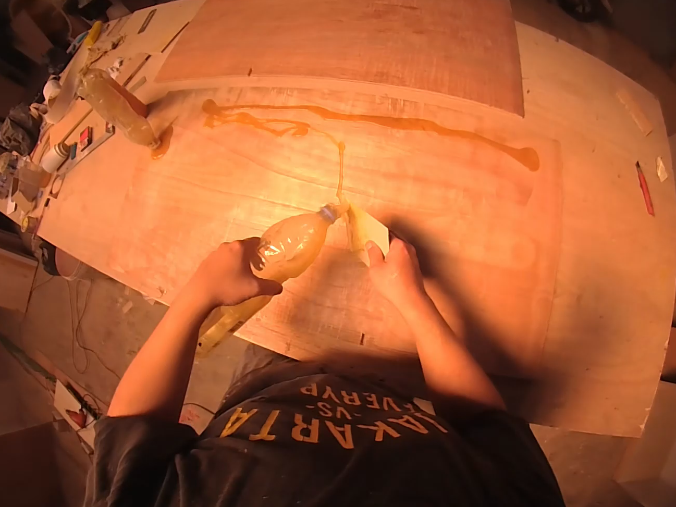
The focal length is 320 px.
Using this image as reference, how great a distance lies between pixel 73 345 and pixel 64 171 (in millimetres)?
1593

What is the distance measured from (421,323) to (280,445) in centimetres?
28.1

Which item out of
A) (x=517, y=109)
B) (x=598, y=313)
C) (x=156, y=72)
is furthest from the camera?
(x=156, y=72)

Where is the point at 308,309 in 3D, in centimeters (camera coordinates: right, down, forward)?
(-6.5, 12.3, 69.5)

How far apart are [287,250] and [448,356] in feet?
0.91

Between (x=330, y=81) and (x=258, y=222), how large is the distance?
434 mm

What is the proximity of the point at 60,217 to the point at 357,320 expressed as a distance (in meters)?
1.17

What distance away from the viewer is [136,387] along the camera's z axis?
30.5 centimetres

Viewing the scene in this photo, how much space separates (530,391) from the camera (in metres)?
0.59

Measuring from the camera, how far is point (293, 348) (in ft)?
2.27

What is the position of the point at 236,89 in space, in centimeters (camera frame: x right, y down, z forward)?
(-29.5, -48.6, 82.4)

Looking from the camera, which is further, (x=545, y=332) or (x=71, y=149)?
(x=71, y=149)

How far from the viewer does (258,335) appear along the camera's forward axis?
0.70 meters

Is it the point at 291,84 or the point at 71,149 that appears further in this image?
the point at 71,149

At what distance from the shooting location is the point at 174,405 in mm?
345

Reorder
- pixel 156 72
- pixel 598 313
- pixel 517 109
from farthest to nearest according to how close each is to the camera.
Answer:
pixel 156 72 > pixel 517 109 > pixel 598 313

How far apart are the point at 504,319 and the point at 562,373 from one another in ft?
0.73

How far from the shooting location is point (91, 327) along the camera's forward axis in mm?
1737

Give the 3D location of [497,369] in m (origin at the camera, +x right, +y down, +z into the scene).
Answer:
(0.355, 0.252, 0.611)

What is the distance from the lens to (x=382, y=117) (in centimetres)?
74.2

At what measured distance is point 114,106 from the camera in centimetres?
66.7

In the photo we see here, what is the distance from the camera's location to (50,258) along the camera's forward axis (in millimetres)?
1420

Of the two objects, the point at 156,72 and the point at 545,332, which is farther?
the point at 156,72
